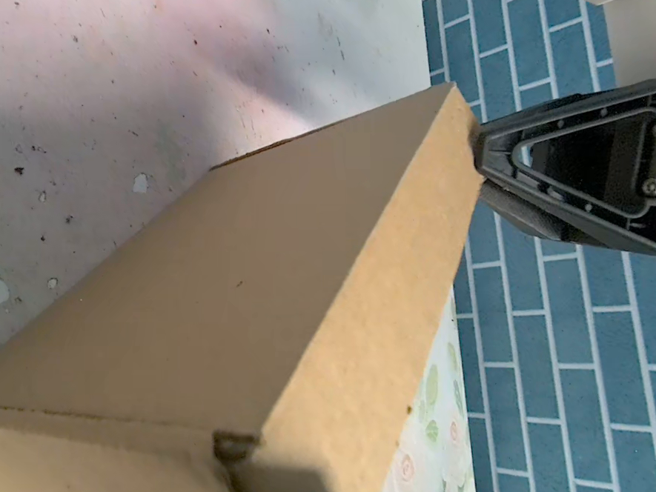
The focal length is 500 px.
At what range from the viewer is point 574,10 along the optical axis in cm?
76.6

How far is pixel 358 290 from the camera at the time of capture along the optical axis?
0.120m

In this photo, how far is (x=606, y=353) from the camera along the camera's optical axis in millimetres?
712

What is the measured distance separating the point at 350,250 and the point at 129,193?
6.16 inches

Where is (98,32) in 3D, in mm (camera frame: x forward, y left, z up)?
(235, 118, 103)

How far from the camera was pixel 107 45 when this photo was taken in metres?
0.239

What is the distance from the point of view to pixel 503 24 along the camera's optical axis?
80.2 cm

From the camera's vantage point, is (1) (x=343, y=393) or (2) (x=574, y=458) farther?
(2) (x=574, y=458)

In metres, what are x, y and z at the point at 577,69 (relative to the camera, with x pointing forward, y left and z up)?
(0.756, -0.300, 0.212)

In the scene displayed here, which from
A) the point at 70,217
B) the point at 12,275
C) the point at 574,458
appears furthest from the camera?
the point at 574,458

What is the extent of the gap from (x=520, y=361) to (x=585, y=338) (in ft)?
0.247

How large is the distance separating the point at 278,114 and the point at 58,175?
0.685ft

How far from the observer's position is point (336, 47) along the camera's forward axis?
0.496 m

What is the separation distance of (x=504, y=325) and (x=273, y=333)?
697mm

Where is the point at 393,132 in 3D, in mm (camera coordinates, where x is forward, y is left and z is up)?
(198, -21, 39)

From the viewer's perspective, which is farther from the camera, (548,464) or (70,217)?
(548,464)

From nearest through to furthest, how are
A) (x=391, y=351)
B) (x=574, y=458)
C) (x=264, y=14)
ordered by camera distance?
(x=391, y=351) → (x=264, y=14) → (x=574, y=458)

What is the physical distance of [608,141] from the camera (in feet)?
0.798

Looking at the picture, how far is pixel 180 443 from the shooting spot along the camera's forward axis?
0.279 feet

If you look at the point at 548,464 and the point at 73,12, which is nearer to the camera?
the point at 73,12

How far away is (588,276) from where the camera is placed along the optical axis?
0.728 meters

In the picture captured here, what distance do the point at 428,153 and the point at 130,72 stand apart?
6.53 inches

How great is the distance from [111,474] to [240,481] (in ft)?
0.121
